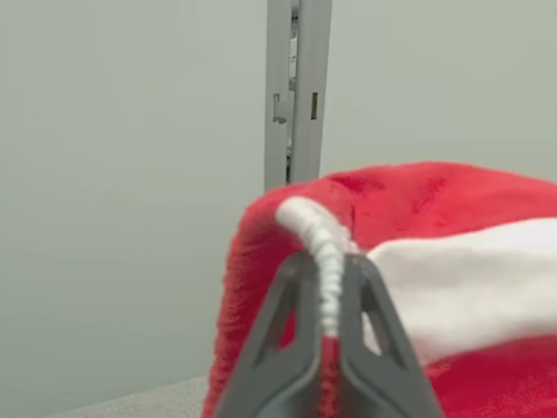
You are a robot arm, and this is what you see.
Please tell me the depth of the surface at (514,10) as seen from the camera.
~32.4 inches
depth from camera for the surface at (109,317)
~31.6 inches
I'd like to know the distance between the surface at (514,10) and the surface at (439,133).
~7.3 inches
Please verify whether the lens is less than 51 inches from the surface at (274,80). Answer yes or no.
Yes
Depth of the surface at (508,7) from the viewer?
~32.3 inches
Guess how far the surface at (439,133) is from the lens.
~34.0 inches
Where along the depth axis is the surface at (455,108), counting from the camera?
~33.7 inches
